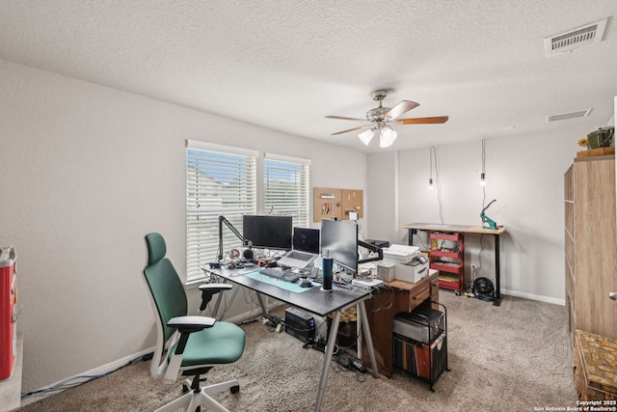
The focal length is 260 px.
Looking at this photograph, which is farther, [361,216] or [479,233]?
[361,216]

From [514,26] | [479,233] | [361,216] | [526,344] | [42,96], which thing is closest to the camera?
[514,26]

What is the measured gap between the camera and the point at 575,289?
209 centimetres

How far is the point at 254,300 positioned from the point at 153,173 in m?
1.92

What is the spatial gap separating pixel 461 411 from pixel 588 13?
8.31 feet

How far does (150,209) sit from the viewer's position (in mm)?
2566

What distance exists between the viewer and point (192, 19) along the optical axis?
1465 mm

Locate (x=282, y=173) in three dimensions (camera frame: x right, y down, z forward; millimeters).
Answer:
(-375, -481, 3836)

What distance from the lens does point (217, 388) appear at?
1.88 meters

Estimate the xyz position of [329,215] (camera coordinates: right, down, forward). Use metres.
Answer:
(0.36, 0.17, 4.51)

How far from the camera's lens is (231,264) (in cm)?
278

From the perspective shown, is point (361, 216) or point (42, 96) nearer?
point (42, 96)

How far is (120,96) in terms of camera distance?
2.36 m

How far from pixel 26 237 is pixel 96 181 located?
60 centimetres

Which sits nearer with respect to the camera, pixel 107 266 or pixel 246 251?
pixel 107 266

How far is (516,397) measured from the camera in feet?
6.38

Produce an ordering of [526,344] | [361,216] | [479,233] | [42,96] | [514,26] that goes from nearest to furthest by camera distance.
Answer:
1. [514,26]
2. [42,96]
3. [526,344]
4. [479,233]
5. [361,216]

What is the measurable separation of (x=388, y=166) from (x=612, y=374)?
163 inches

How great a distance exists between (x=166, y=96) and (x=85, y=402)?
2586 millimetres

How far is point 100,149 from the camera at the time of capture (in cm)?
227

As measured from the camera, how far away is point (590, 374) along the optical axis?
1.51 m

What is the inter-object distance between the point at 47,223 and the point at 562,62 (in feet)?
13.2

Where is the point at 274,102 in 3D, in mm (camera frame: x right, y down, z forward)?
(-349, -1053, 2670)
